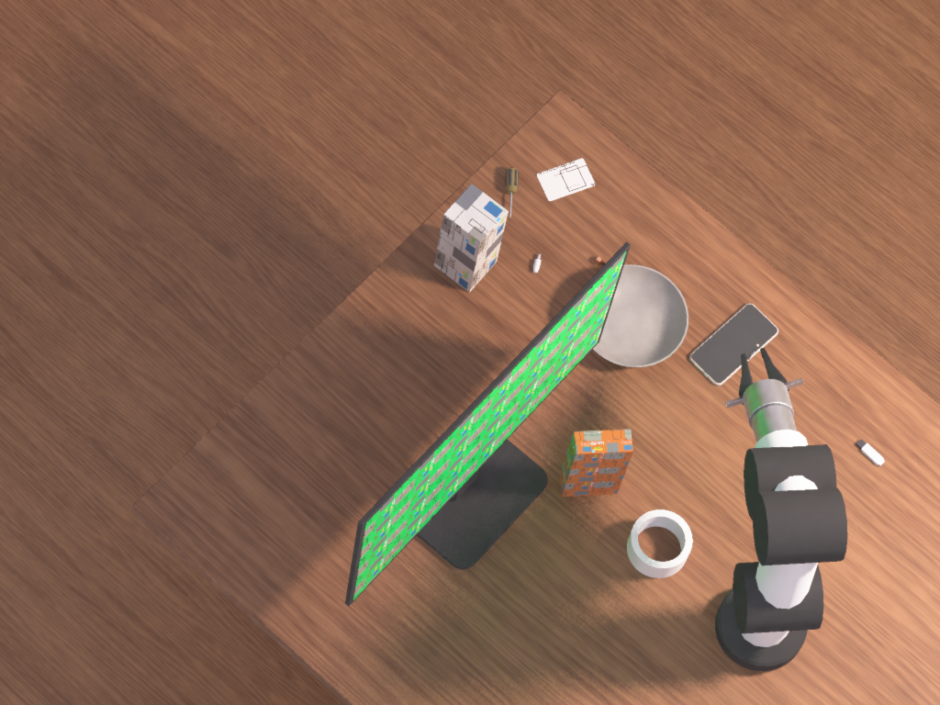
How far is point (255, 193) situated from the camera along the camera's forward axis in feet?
19.53

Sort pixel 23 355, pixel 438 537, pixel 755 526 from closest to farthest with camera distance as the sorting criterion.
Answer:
pixel 755 526
pixel 438 537
pixel 23 355

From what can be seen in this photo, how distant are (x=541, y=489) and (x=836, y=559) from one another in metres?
0.58

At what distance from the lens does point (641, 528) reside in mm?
4890

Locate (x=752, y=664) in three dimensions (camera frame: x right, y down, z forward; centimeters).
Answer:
(44.1, 48.7, 481.6)

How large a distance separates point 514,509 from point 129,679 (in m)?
1.01

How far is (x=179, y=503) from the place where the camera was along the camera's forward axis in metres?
4.87

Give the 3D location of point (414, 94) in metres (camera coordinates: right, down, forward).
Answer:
(-0.109, -0.508, 6.067)

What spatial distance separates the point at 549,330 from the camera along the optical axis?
14.816 feet

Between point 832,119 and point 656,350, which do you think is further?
point 832,119

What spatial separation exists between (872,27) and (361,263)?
1.17 m

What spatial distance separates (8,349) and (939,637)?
6.221 feet

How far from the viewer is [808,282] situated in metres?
5.98

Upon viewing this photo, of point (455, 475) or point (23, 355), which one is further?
point (23, 355)

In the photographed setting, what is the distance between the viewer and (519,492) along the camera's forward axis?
4915 millimetres

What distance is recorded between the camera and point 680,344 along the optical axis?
500.4 cm

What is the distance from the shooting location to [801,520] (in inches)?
176.94

